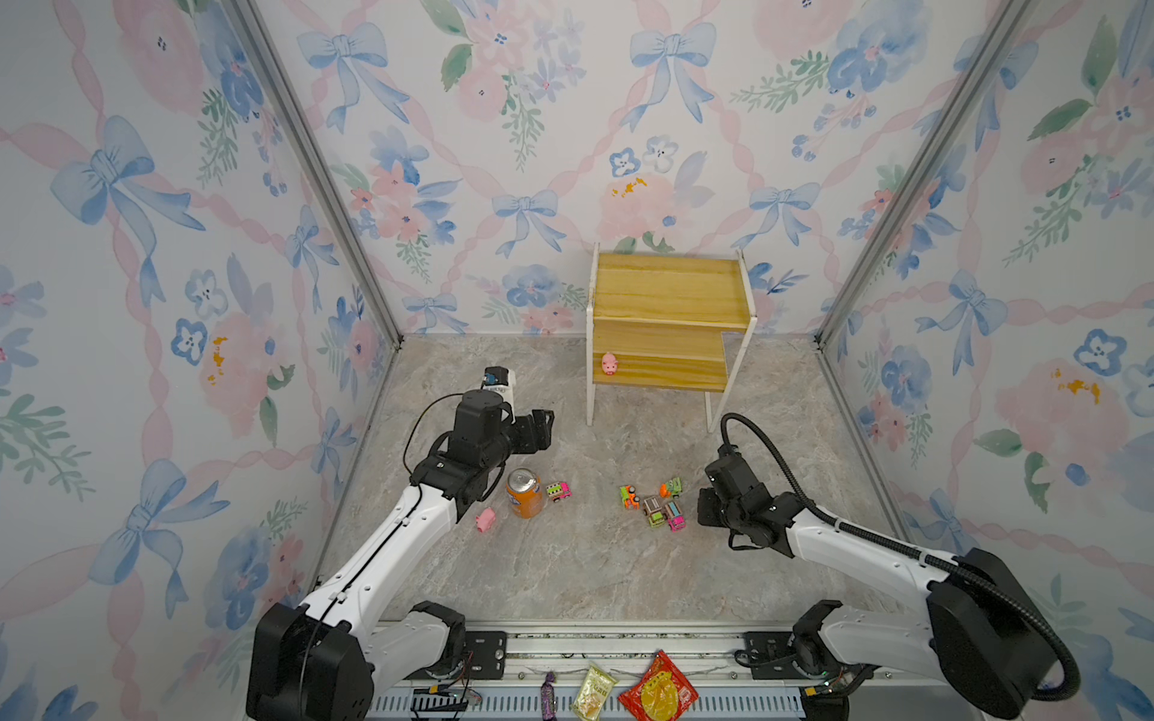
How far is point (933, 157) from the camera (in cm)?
86.1
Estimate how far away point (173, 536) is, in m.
0.58
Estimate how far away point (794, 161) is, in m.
0.90
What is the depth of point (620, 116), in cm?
84.7
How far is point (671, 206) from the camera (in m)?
0.98
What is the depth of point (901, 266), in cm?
98.4
